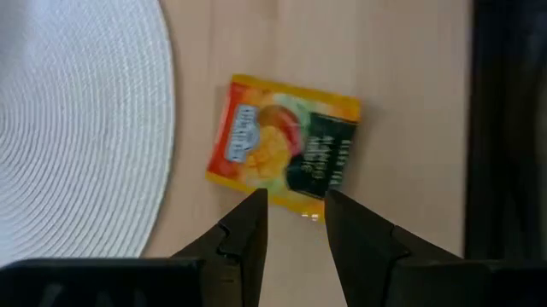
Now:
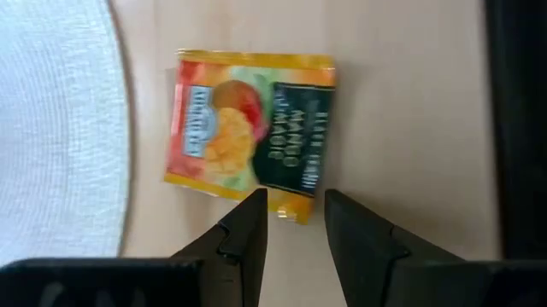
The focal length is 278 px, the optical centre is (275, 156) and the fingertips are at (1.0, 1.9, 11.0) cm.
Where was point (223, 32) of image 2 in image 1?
[271, 65]
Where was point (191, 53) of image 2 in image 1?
[243, 78]
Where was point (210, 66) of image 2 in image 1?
[258, 90]
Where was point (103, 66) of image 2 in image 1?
[153, 74]
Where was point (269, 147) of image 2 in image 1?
[302, 161]
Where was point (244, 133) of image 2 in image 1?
[282, 148]
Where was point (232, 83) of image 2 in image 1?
[276, 107]
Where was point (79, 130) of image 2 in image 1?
[122, 125]
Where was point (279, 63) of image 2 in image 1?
[317, 98]
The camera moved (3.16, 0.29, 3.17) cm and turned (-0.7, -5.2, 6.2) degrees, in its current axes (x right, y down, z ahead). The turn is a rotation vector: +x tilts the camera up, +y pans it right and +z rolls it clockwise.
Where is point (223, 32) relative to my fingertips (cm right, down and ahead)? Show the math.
Same point in image 1: (271, 65)
Lens distortion: small
Without the rotation = (271, 65) rotated by (0.7, 5.2, -6.2) degrees = (286, 61)
Disparity in x = 286 - 223 = 63 px
Pixels from centre = 286 - 275 = 11 px
Depth = (focal length × move right - pixels from centre × move ahead) / disparity = (278 × 3.16 - 11 × 3.17) / 63 = (878.48 - 34.87) / 63 = 843.61 / 63 = 13.4 cm
Right of the camera = (x - centre x) × depth / focal length = (223 - 275) × 13.4 / 278 = -2.5 cm
Down from the camera = (y - centre y) × depth / focal length = (32 - 156) × 13.4 / 278 = -6.0 cm
From the fingertips = (right, down, depth) - fingertips = (-2.5, -6.0, 13.4) - (1.0, 1.9, 11.0) = (-3.5, -7.9, 2.4) cm
Between the fingers? no
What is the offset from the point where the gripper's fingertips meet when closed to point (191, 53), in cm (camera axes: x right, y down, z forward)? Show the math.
Same point in image 1: (243, 78)
Lens distortion: small
Without the rotation = (243, 78) rotated by (0.7, 5.2, -6.2) degrees = (260, 77)
Disparity in x = 260 - 191 = 69 px
Pixels from centre = 260 - 275 = -15 px
Depth = (focal length × move right - pixels from centre × move ahead) / disparity = (278 × 3.16 - (-15) × 3.17) / 69 = (878.48 - (-47.55)) / 69 = 926.03 / 69 = 13.4 cm
Right of the camera = (x - centre x) × depth / focal length = (191 - 275) × 13.4 / 278 = -4.0 cm
Down from the camera = (y - centre y) × depth / focal length = (53 - 156) × 13.4 / 278 = -5.0 cm
From the fingertips = (right, down, depth) - fingertips = (-4.0, -5.0, 13.4) - (1.0, 1.9, 11.0) = (-5.0, -6.9, 2.4) cm
Between the fingers? no
